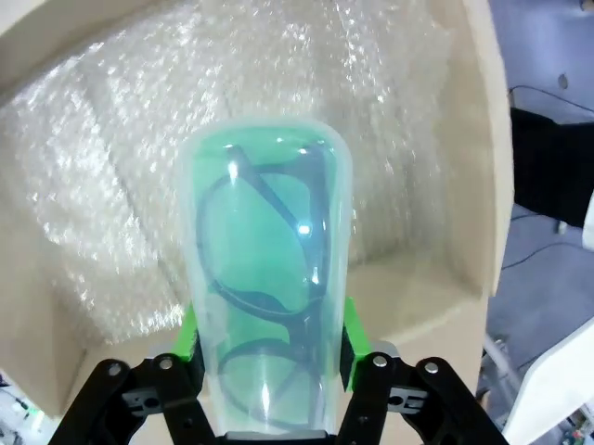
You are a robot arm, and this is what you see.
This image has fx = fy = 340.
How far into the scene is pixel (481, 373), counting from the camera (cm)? 189.7 centimeters
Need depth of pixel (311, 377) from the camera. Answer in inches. 4.9 inches
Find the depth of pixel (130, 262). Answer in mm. 255 millimeters
